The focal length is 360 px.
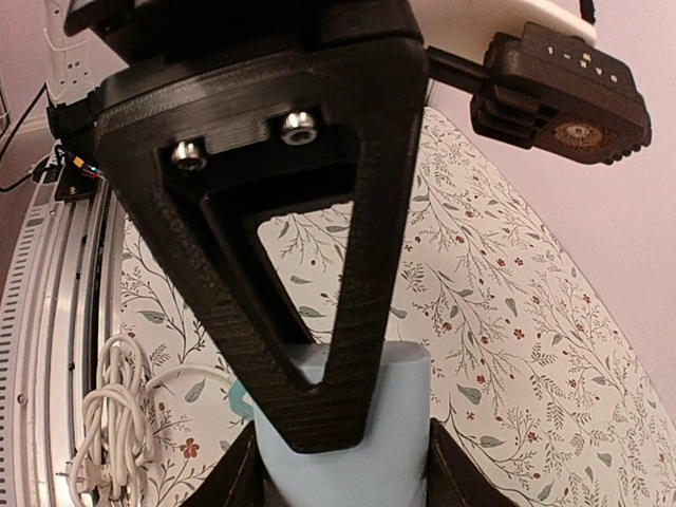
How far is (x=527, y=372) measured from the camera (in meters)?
0.40

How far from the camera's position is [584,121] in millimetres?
79

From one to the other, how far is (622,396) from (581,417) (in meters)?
0.11

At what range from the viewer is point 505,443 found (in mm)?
330

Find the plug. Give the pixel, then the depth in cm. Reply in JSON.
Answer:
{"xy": [396, 424], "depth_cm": 7.1}

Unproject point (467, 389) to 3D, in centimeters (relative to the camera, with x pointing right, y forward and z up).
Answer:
(14.4, 37.0, -15.5)

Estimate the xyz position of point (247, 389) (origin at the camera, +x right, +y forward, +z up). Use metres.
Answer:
(-0.018, 0.066, -0.027)

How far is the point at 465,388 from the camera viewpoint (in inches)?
14.57

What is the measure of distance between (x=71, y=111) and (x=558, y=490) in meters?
0.78

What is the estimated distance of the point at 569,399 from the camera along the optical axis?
1.235 feet

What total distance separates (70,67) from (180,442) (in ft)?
1.48

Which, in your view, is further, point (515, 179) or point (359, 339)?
point (515, 179)

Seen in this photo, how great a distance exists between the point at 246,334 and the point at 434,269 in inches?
17.42

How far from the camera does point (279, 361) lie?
0.215ft

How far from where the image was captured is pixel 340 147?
0.214 ft

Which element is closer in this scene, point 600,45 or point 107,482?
point 107,482

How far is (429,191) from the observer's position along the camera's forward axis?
23.75 inches

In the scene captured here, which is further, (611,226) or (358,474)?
(611,226)
